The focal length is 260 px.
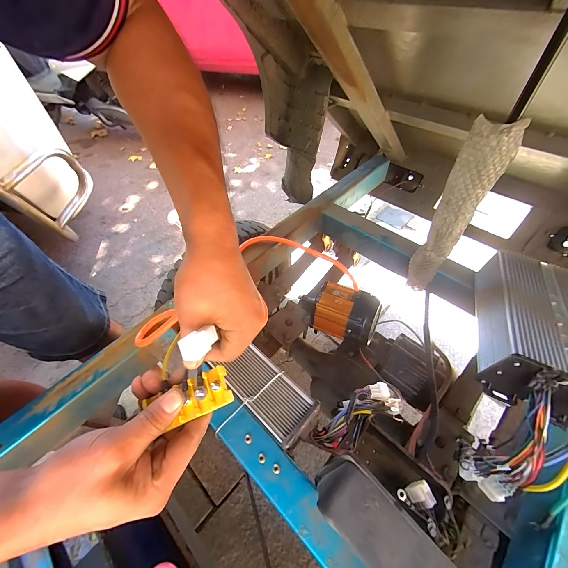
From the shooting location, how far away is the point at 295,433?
34.4 cm

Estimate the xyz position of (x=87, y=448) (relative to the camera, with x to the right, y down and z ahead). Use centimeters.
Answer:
(-14.7, 12.2, 19.2)

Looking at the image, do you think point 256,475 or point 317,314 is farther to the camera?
point 317,314

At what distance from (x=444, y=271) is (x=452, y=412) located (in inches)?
11.65

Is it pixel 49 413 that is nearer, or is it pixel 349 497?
pixel 349 497

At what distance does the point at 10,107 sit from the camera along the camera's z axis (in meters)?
0.816

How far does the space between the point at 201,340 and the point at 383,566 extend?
0.228 meters

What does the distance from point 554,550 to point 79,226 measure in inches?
74.10

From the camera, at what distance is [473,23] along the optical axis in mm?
342

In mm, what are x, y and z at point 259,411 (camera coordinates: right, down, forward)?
(-34, 180, 365)

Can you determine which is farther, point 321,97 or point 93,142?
point 93,142

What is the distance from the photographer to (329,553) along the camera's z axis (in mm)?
281

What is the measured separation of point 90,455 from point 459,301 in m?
0.603

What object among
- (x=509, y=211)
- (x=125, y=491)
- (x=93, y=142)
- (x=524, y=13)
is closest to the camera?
(x=125, y=491)

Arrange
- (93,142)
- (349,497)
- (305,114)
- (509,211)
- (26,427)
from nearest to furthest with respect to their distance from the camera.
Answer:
(349,497) → (26,427) → (305,114) → (509,211) → (93,142)

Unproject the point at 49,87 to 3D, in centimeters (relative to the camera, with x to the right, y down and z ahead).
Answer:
(-166.2, -139.7, 183.2)

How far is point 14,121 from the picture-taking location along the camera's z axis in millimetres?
811

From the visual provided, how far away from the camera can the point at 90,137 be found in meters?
2.016

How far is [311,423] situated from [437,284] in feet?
1.237

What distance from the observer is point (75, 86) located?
5.794ft

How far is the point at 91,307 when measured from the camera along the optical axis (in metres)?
0.554

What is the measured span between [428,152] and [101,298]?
0.996 meters

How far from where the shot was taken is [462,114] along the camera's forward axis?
53.9 centimetres
